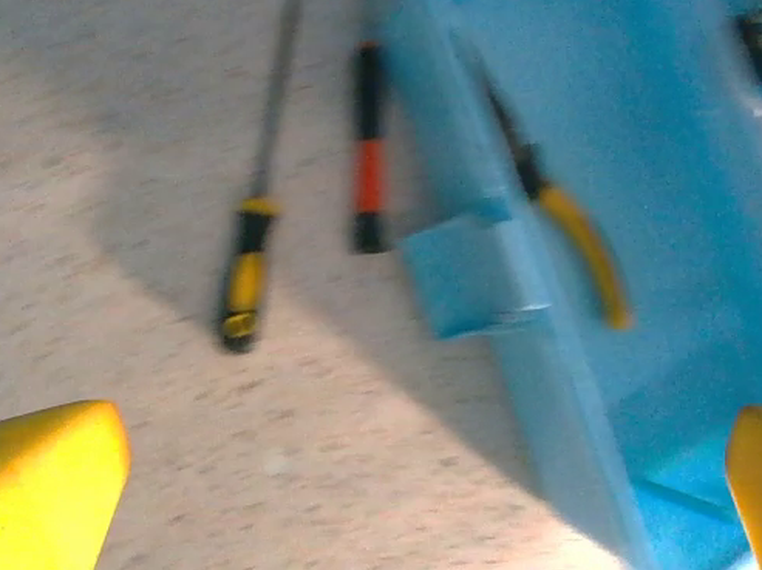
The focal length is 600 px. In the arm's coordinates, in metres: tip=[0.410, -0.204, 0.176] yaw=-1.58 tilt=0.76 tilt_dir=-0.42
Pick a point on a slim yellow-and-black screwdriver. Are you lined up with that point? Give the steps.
Slim yellow-and-black screwdriver: at (246, 283)
Going straight down, the gripper lands at: (285, 381)
Error right in the image ≈ -0.018 m
Error up in the image ≈ 0.038 m
Image right, in the arm's axes = (cos(yaw), sin(yaw)) = (cos(-1.58), sin(-1.58)) = (-0.009, -1.000)
Image up, in the arm's axes = (-sin(yaw), cos(yaw)) = (1.000, -0.009)
Move = error right × image right + error up × image up = -0.018 × (-0.009, -1.000) + 0.038 × (1.000, -0.009) = (0.038, 0.018) m
Goal = tip + move = (0.410, -0.204) + (0.038, 0.018) = (0.448, -0.186) m
Length of the move = √(0.038² + 0.018²) = 0.042 m
Lined up (within 0.02 m)? 0.042 ≥ 0.02, so no
